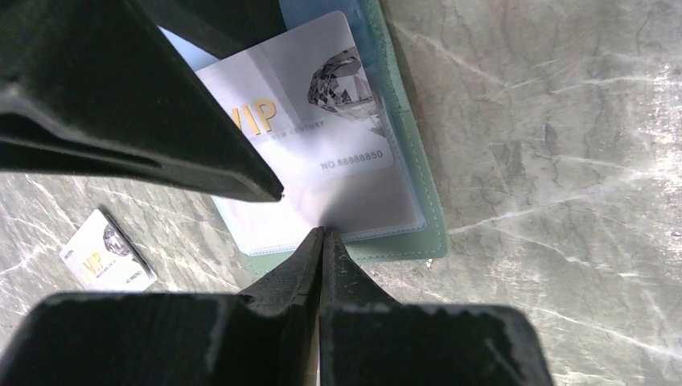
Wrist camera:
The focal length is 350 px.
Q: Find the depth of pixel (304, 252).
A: 11.0 cm
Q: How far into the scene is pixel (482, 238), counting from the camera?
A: 13.1 cm
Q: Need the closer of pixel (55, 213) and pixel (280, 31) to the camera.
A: pixel (280, 31)
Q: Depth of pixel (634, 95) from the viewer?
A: 9.8 cm
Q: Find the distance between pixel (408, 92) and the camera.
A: 12.2 cm
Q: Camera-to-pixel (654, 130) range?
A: 9.9 cm
